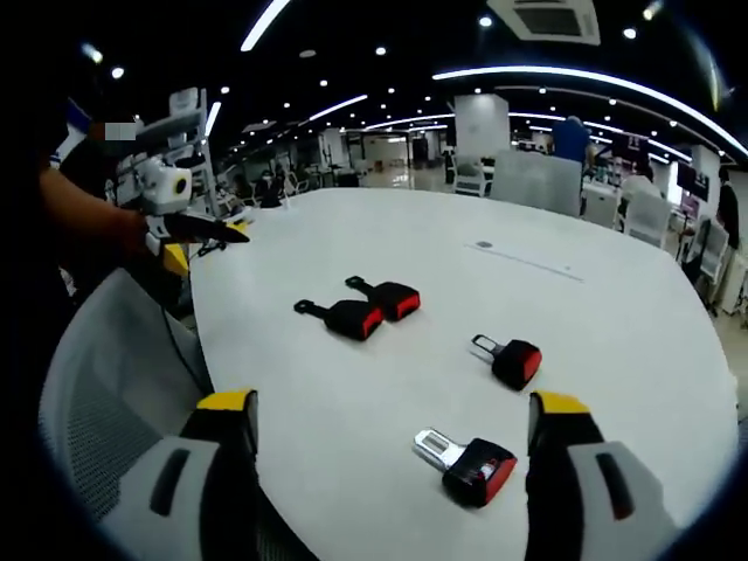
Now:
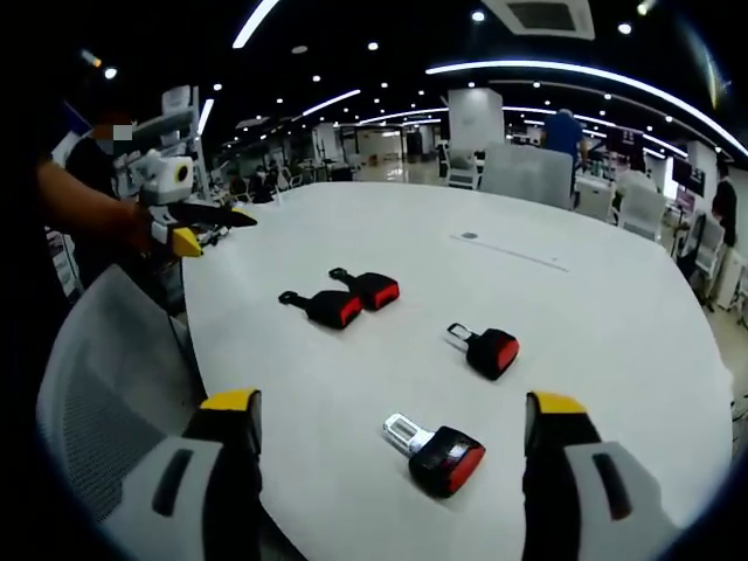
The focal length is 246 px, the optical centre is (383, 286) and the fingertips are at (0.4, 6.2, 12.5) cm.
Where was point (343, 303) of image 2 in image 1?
[364, 313]
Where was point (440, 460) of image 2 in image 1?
[476, 473]
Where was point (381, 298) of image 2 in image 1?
[403, 309]
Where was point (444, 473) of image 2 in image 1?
[480, 486]
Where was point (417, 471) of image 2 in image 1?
[451, 484]
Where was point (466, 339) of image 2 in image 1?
[491, 350]
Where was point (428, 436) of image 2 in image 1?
[460, 449]
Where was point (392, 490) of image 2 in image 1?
[421, 501]
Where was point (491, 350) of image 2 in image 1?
[517, 361]
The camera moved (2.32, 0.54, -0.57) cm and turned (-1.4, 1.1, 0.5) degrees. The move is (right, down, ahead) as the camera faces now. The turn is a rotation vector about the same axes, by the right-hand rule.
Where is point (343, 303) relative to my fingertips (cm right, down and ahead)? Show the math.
Same point in image 1: (364, 313)
Lens distortion: small
With the camera's turn undone = (364, 313) rotated by (1.4, -1.1, -0.5) degrees = (360, 307)
Parallax in x = 360 - 343 = 17 px
Pixels from centre = 360 - 383 = -23 px
Depth = (focal length × move right - pixels from centre × move ahead) / parallax = (246 × 2.32 - (-23) × (-0.57)) / 17 = (570.72 - 13.11) / 17 = 557.61 / 17 = 32.8 cm
Right of the camera = (x - centre x) × depth / focal length = (343 - 383) × 32.8 / 246 = -5.3 cm
Down from the camera = (y - centre y) × depth / focal length = (303 - 286) × 32.8 / 246 = 2.3 cm
Offset = (right, down, depth) - fingertips = (-5.3, 2.3, 32.8) - (0.4, 6.2, 12.5) = (-5.7, -3.9, 20.3) cm
Is that point where the fingertips would close? no
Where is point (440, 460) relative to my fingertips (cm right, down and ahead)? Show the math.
Same point in image 1: (476, 473)
Lens distortion: too large to triangulate
Depth ≈ 14.3 cm
Right of the camera ≈ 4.2 cm
Down from the camera ≈ 12.7 cm
Offset = (right, down, depth) - fingertips = (4.2, 12.7, 14.3) - (0.4, 6.2, 12.5) = (3.8, 6.5, 1.8) cm
Is that point where the fingertips would close? no
